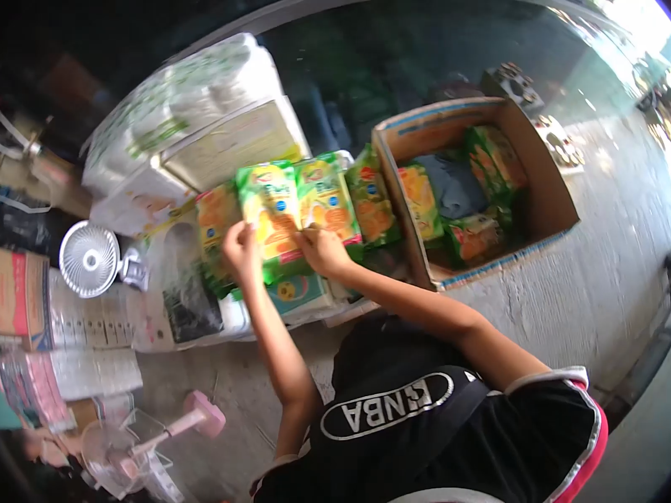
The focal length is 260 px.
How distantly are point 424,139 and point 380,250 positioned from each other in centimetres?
33.0

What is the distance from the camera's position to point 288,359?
0.371 meters

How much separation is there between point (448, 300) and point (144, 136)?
56.1 cm

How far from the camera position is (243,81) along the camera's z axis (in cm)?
32.9

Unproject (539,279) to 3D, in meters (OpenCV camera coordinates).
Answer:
(1.246, 0.178, 1.205)

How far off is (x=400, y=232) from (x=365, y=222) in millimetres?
80

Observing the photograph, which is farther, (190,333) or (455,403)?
(190,333)

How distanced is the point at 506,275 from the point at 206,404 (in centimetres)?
201.9

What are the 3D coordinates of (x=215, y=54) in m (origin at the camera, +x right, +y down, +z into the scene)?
(-0.221, -0.351, 0.323)

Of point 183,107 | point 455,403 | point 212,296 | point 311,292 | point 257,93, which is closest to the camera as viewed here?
point 455,403

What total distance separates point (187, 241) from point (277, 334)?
13.88 inches

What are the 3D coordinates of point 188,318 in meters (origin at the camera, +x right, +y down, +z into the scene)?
(-0.336, 0.153, 0.503)

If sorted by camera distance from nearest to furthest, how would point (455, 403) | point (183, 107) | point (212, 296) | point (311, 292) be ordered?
point (455, 403) → point (183, 107) → point (212, 296) → point (311, 292)

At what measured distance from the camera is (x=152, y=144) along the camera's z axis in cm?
34.0

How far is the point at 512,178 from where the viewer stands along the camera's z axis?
1.848 feet

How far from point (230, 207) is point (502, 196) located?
27.87 inches

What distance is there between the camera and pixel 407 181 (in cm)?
66.4

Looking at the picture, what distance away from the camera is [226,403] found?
1.332 metres

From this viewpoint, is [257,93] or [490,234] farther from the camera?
[490,234]

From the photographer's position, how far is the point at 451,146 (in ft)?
2.285

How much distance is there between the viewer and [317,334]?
1287 mm

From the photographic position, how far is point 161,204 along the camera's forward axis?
1.545 feet
